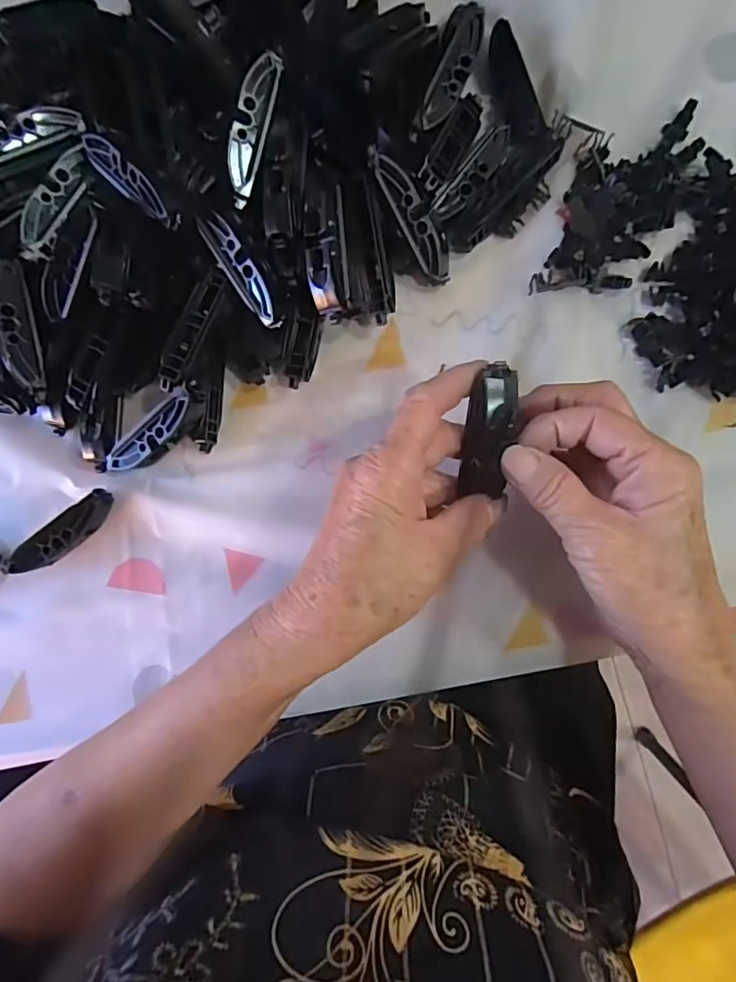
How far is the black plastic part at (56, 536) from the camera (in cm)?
33.1
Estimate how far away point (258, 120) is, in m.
0.288
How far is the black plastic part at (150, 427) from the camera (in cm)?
32.0
